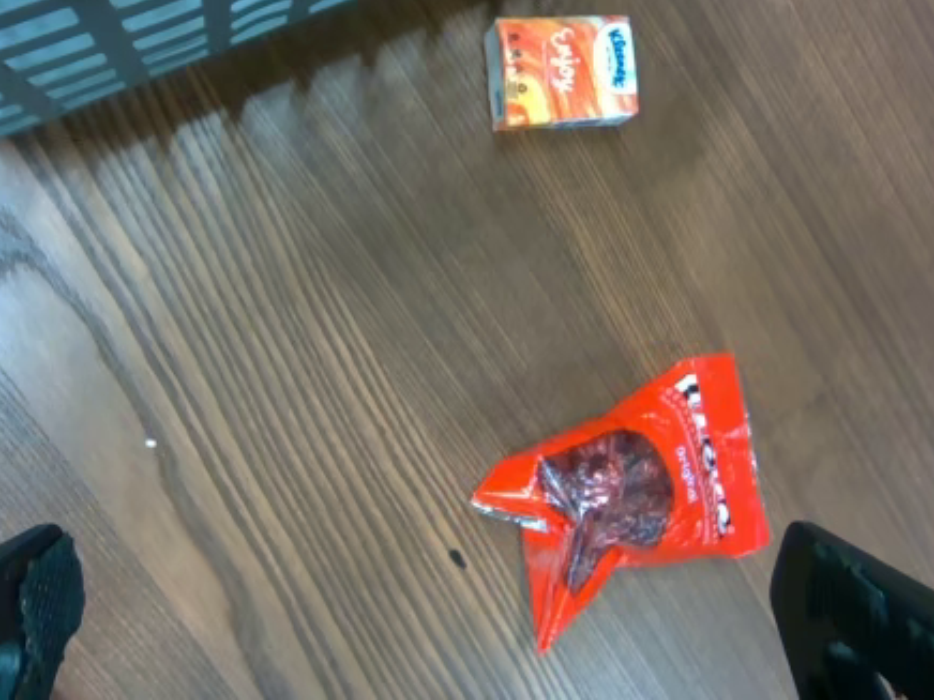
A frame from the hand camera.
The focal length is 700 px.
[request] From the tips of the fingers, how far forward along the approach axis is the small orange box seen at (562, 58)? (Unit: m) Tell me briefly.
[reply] Looks like 0.297 m.
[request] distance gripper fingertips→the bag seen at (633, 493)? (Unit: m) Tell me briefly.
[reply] That's about 0.270 m.
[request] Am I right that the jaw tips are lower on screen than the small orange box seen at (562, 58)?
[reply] Yes.
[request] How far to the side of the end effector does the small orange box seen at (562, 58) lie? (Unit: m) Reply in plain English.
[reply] Roughly 0.067 m to the right for the small orange box seen at (562, 58).
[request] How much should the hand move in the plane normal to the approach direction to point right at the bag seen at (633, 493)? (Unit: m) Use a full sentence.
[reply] The gripper should go 0.101 m to the right and 0.155 m down.
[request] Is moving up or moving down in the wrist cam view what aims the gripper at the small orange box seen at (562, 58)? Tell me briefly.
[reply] In the picture, up.
